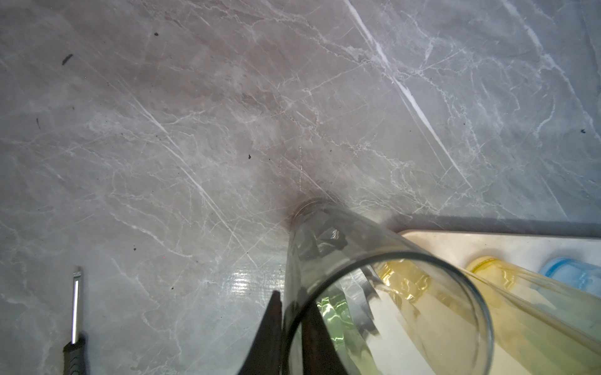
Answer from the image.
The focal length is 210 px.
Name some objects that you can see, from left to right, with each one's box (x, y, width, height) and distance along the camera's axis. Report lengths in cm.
- screwdriver: [63, 270, 23, 105], 20.5 cm
- white tray: [399, 230, 202, 42], 23.3 cm

